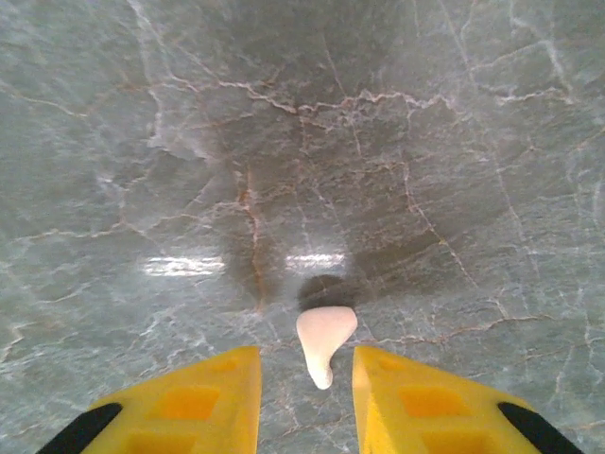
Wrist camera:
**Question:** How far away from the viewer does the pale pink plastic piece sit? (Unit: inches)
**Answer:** 4.0 in

